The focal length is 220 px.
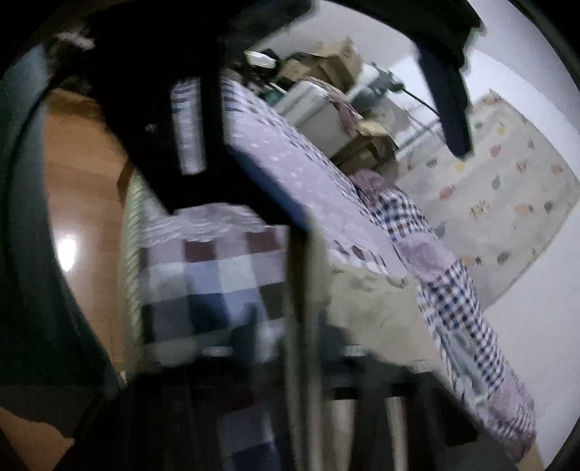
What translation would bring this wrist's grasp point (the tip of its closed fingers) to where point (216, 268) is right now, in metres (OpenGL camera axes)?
(-0.049, 0.025, -0.018)

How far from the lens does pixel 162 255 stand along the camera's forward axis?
13.8 centimetres

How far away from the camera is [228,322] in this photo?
0.127 metres

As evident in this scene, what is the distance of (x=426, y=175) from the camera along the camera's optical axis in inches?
51.46

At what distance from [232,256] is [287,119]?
120.2cm

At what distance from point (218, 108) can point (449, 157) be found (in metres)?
1.762

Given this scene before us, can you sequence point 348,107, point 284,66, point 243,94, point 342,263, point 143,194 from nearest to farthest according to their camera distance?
point 143,194 → point 342,263 → point 243,94 → point 348,107 → point 284,66

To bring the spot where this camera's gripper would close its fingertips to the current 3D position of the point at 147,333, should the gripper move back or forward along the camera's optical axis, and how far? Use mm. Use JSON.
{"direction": "back", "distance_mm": 26}

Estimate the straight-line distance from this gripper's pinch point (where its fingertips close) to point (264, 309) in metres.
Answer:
0.020

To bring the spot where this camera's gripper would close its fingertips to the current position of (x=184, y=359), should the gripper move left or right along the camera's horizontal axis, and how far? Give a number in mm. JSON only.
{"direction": "left", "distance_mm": 57}

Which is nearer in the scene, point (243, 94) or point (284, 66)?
point (243, 94)

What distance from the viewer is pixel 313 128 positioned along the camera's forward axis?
3.598ft

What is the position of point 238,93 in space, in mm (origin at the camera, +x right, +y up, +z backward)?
(-102, 339, -386)

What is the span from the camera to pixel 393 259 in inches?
24.87

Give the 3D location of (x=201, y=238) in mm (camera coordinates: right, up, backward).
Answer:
(-62, 9, -155)

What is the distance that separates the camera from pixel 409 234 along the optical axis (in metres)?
0.872

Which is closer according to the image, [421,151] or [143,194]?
[143,194]

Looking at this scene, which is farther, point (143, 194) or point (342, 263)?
point (342, 263)

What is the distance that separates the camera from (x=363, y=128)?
4.052ft

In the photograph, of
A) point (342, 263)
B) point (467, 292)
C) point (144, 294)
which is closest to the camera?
point (144, 294)

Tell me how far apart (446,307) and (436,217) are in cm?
76.2

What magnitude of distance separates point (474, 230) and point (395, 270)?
3.442ft

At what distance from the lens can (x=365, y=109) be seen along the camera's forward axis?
126.4cm

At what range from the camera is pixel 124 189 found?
62.8cm

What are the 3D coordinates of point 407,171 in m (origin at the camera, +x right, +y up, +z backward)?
(0.898, 0.587, -1.405)

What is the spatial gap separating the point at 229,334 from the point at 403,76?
7.471ft

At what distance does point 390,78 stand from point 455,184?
3.011ft
